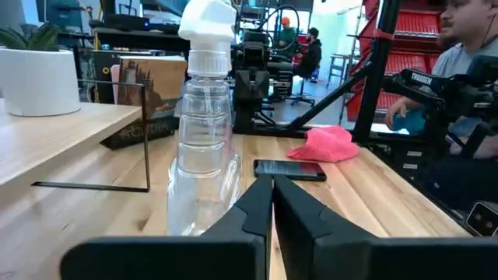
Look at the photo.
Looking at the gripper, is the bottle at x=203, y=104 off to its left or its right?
That's left.

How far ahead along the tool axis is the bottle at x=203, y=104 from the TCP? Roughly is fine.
9 cm forward.

